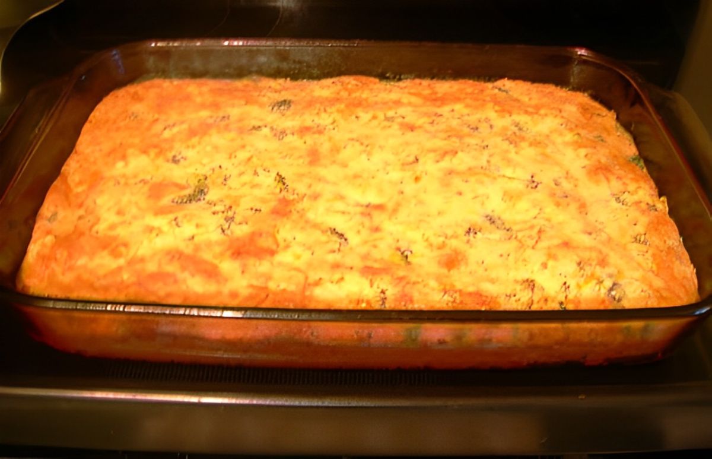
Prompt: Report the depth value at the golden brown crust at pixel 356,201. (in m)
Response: about 0.425 metres

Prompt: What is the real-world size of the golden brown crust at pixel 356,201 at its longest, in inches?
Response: about 12.4 inches

